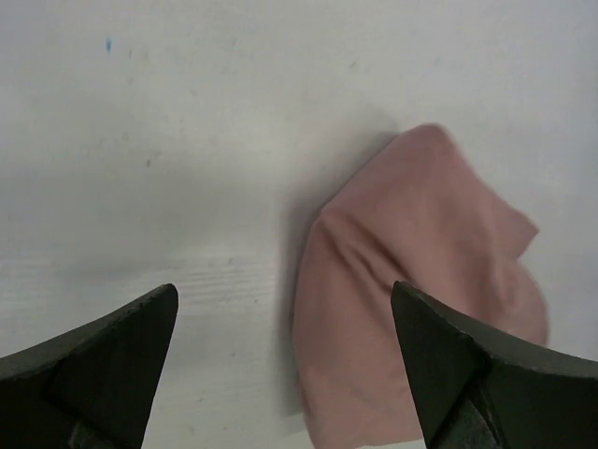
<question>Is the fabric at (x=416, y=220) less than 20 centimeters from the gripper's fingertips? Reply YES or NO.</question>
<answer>YES</answer>
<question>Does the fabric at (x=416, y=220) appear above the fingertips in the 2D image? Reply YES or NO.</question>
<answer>YES</answer>
